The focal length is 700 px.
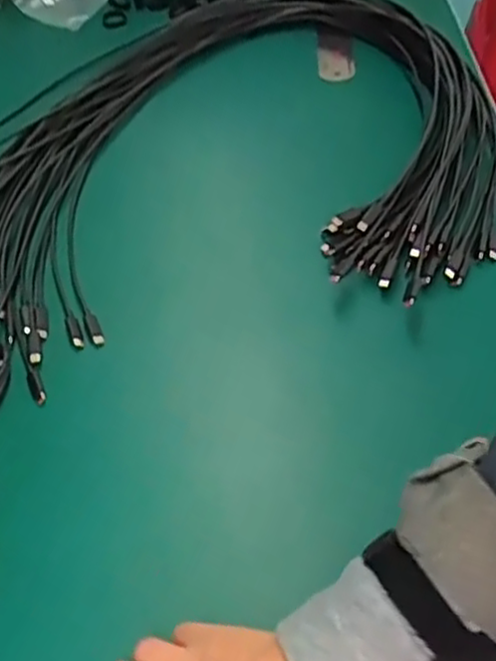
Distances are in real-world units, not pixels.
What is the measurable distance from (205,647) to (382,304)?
31.8 cm

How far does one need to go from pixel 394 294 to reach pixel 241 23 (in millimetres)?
385

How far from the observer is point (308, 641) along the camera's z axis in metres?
0.335

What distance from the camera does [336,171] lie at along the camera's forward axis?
0.754 metres

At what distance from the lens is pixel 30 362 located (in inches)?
21.86

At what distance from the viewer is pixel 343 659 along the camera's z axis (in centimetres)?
32.6

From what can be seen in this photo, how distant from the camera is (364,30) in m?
0.779

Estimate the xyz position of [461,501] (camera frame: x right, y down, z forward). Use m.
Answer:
(0.099, 0.079, 0.322)

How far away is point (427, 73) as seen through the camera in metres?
0.720

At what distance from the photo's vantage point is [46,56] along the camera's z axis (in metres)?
0.860

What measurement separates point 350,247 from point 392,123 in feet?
0.662

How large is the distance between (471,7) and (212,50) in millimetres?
1424

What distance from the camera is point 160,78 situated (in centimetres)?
73.7

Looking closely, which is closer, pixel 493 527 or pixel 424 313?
pixel 493 527

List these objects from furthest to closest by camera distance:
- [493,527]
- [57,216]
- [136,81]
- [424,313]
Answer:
[136,81], [57,216], [424,313], [493,527]

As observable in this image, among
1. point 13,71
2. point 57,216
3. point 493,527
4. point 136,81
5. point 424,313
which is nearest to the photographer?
point 493,527

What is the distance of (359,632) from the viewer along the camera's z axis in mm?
327

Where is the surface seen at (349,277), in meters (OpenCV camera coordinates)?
(0.083, -0.043, 0.585)

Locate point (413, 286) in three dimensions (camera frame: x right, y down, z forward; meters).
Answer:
(0.130, -0.034, 0.559)

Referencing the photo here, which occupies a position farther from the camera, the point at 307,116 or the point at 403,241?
the point at 307,116

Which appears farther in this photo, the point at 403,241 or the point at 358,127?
the point at 358,127

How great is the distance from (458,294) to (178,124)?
34.9cm

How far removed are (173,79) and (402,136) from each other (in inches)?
9.52
